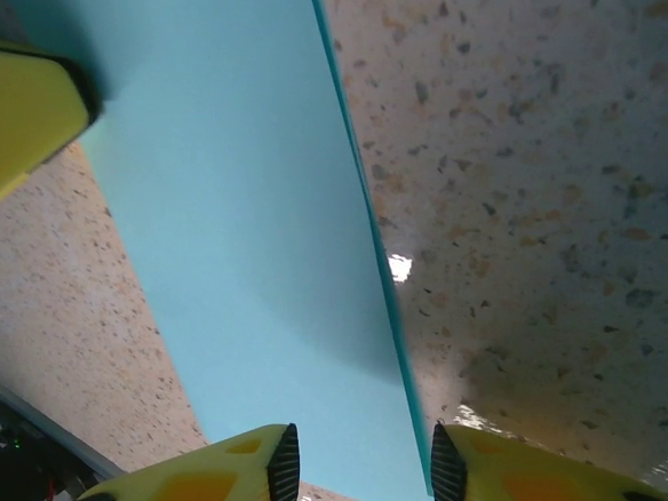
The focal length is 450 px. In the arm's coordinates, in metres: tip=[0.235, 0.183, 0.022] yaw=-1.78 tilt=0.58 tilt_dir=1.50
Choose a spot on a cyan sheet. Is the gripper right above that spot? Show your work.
Cyan sheet: pixel (221, 154)
Where the gripper would land: (402, 397)
Offset right in the image ≈ -0.048 m
Offset up in the image ≈ 0.050 m
Image right, in the arm's axes = (cos(yaw), sin(yaw)) = (cos(-1.78), sin(-1.78)) = (-0.208, -0.978)
Image up, in the arm's axes = (-sin(yaw), cos(yaw)) = (0.978, -0.208)
Move = offset right × image right + offset up × image up = -0.048 × (-0.208, -0.978) + 0.050 × (0.978, -0.208) = (0.059, 0.037) m
New position = tip + move = (0.235, 0.183) + (0.059, 0.037) = (0.294, 0.220) m
Length of the move = √(0.059² + 0.037²) = 0.070 m
Lined up (within 0.02 m)? 0.070 ≥ 0.02, so no
